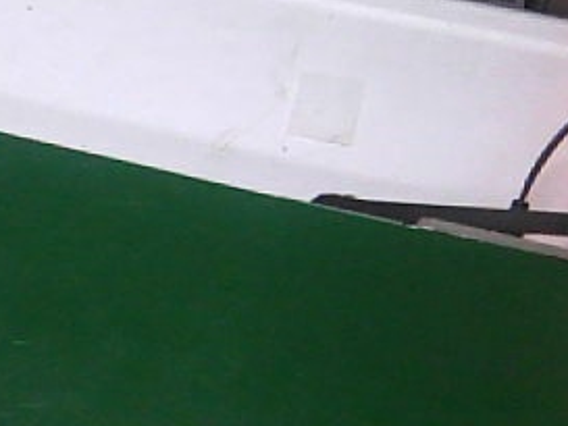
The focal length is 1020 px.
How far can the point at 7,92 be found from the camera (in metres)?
0.472

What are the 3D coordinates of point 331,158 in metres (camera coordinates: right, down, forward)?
(0.021, -0.024, 0.461)

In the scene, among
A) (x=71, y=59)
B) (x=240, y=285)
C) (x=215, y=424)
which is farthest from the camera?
(x=71, y=59)

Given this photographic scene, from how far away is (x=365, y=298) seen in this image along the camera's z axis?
0.340m

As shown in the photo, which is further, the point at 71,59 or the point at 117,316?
the point at 71,59

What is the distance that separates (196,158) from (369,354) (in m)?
0.160

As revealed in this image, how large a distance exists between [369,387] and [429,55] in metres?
0.224

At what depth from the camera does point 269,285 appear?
340 millimetres

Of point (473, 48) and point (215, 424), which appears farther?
point (473, 48)

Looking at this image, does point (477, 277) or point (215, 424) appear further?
point (477, 277)

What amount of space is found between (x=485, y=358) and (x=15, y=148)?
0.583 ft

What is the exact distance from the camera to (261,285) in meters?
0.340

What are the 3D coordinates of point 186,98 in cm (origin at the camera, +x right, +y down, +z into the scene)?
(-4.5, -5.3, 47.6)

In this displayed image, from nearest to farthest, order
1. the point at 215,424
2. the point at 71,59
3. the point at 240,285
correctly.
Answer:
1. the point at 215,424
2. the point at 240,285
3. the point at 71,59

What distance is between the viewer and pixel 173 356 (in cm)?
32.2

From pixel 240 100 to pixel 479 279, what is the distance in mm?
172

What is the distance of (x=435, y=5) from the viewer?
0.521 metres

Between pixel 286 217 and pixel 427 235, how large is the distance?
0.048m

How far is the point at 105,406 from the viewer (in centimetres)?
31.1

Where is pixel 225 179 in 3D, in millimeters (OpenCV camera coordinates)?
(-26, -15, 451)

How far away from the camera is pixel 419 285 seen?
0.344 metres

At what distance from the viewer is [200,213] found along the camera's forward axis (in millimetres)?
354

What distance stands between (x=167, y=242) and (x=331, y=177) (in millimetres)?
127
